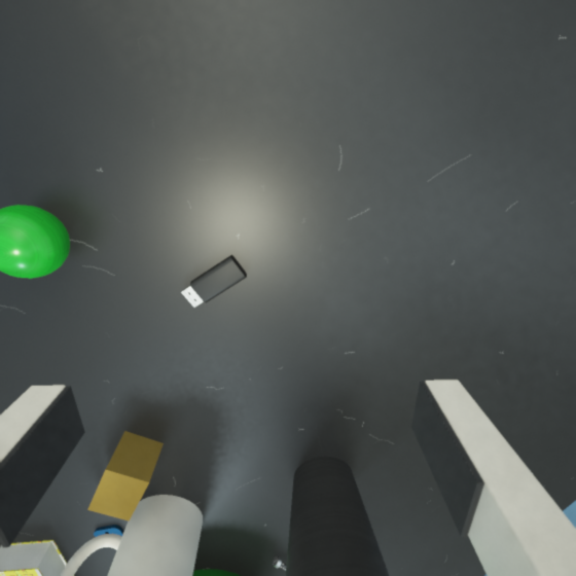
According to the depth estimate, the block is 0.269 metres from the camera.
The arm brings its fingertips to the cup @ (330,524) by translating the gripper 0.045 metres right, 0.190 metres down and 0.086 metres forward.
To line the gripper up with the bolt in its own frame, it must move 0.347 metres down.
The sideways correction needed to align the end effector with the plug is 0.035 metres left.
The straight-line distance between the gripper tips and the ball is 0.168 metres.
